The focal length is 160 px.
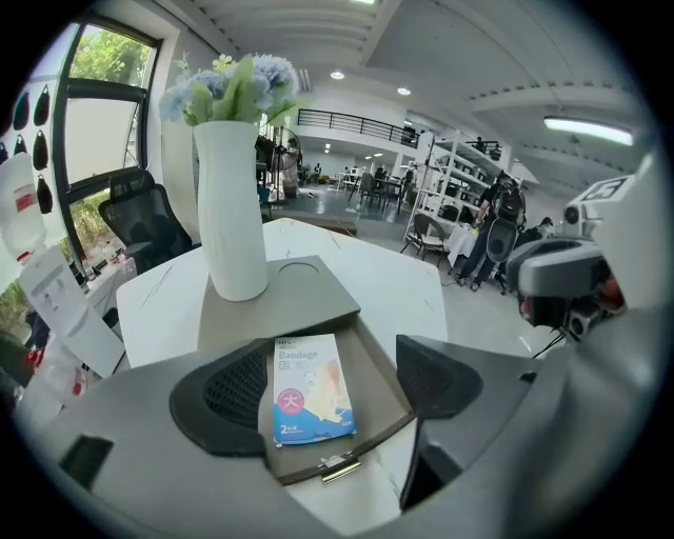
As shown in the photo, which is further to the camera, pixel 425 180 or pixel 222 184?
pixel 425 180

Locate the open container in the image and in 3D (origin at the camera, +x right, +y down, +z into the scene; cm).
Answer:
[379, 404], at (5.6, 17.6, 15.9)

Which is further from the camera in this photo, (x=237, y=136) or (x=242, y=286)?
(x=242, y=286)

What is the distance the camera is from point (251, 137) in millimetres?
143

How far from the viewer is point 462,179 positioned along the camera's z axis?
207.2 cm

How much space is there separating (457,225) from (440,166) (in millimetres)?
971

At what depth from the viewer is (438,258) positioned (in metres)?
2.365

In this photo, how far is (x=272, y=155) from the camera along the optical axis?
9.852ft

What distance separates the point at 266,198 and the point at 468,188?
3.817 m

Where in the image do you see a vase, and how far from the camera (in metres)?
[234, 211], 0.170 metres

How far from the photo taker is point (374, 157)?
4580 mm

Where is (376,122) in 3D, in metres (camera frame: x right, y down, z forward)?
(1.398, -4.861, 4.217)

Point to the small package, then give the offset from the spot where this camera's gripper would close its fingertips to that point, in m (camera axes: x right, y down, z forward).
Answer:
[310, 392], offset (-0.037, 0.096, 0.047)

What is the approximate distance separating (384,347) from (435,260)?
2.564 meters

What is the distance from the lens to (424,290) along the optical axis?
1.305 feet

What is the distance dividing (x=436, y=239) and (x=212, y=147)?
8.501ft

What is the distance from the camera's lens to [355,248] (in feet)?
1.820

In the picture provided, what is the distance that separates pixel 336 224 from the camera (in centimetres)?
261.0

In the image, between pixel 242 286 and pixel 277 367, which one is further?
pixel 242 286

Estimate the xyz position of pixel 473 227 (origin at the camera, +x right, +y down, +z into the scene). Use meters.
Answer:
(2.074, -0.569, 1.914)
